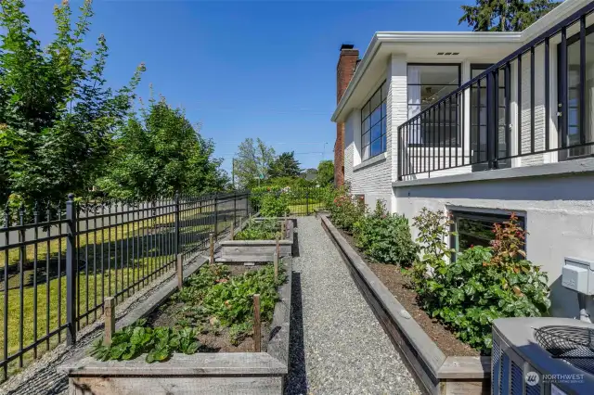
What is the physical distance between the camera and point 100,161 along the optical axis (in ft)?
21.0

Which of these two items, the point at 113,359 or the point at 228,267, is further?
the point at 228,267

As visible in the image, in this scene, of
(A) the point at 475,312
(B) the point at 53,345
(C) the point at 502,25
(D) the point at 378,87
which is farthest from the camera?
(C) the point at 502,25

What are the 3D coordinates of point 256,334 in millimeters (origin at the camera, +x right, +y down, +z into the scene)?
(-328, 1112, 2533)

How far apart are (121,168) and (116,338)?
28.9 ft

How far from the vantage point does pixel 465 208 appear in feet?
12.7

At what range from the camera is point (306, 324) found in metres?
3.91

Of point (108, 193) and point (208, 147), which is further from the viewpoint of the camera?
point (208, 147)

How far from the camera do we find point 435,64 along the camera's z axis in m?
6.62

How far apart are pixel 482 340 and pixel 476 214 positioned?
5.80 feet

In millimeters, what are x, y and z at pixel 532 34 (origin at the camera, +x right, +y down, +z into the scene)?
(4252, -2944, 5637)

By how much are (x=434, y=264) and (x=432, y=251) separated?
0.72m

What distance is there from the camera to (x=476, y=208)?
361 centimetres

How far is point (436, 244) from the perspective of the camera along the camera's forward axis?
140 inches

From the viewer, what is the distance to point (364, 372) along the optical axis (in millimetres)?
2875

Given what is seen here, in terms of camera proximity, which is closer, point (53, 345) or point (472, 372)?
point (472, 372)

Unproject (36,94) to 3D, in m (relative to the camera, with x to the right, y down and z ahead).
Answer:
(-4.74, -1.88, 5.68)

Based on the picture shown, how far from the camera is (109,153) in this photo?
658 cm

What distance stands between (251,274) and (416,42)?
509cm

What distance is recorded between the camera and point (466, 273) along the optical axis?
280cm

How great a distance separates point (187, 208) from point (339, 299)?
3728mm

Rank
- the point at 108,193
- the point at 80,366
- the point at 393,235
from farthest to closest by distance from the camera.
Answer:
the point at 108,193 > the point at 393,235 > the point at 80,366

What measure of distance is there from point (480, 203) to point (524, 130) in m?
3.63
